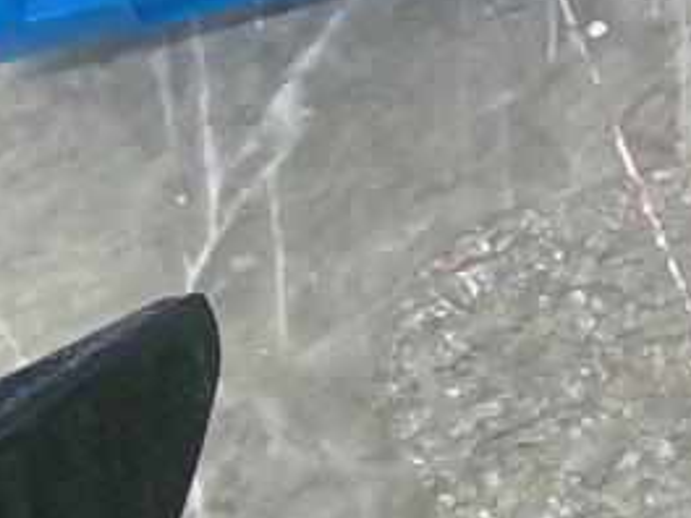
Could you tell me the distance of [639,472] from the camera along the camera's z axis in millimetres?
401

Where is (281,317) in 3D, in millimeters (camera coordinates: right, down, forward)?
(-19, 19, 394)

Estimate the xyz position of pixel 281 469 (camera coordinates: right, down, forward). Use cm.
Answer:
(-1.9, 6.9, 38.8)

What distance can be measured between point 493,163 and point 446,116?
0.079ft

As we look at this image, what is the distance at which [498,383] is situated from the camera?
39.9cm

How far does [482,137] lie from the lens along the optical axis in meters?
0.410

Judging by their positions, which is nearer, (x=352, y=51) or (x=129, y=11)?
(x=129, y=11)

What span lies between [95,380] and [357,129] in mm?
290

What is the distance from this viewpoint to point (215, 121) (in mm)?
400

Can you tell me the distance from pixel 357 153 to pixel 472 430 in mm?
105

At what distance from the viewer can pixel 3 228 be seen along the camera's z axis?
0.389 meters

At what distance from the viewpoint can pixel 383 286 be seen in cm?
39.9

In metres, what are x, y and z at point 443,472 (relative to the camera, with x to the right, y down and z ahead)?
(0.035, 0.073, 0.393)

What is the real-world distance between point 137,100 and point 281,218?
6.2cm

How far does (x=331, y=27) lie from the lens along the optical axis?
0.409 metres

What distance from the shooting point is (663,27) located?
424 mm

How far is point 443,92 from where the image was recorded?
0.410 meters

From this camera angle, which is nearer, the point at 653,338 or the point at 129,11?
the point at 129,11

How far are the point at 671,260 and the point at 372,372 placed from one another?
0.390 ft

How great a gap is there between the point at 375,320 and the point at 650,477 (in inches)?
4.51
